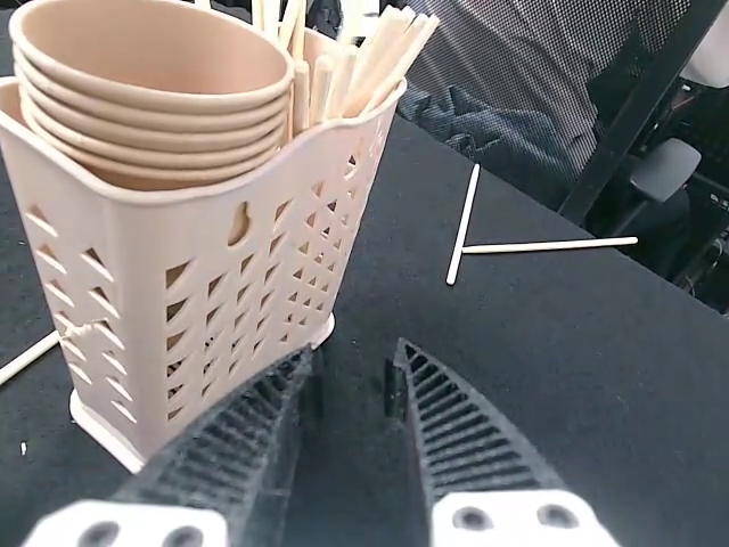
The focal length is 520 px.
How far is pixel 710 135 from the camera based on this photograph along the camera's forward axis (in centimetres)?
144.3

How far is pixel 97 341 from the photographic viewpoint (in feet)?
0.601

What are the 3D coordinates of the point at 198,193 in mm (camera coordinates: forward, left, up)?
(134, 41, 19)

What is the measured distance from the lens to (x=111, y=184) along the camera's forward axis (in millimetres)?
135

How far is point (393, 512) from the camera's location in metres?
0.245

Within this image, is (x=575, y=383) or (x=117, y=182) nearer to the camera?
(x=117, y=182)

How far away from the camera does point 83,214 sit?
13.8 cm

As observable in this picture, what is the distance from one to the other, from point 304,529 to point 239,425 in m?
0.162

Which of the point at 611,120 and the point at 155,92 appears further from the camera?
the point at 611,120

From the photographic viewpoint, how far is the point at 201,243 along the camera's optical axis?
15.0cm

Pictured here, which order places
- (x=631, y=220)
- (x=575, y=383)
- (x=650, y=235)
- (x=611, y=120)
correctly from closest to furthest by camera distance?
(x=575, y=383) < (x=611, y=120) < (x=631, y=220) < (x=650, y=235)

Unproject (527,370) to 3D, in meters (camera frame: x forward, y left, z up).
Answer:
(0.333, -0.109, -0.067)

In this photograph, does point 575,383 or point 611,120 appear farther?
point 611,120

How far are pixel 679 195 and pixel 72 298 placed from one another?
1.107 m

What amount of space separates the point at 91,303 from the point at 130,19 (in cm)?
9.2

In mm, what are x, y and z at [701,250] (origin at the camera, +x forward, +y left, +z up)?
(1542, -1017, 48)

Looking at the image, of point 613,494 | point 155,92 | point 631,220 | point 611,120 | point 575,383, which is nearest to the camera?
point 155,92

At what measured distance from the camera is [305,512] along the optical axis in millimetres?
240

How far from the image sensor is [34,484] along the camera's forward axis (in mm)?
224

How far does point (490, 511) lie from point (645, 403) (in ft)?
1.017

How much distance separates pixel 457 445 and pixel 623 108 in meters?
0.696

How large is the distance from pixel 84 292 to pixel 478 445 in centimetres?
13.4

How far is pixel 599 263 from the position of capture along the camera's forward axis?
43.9cm
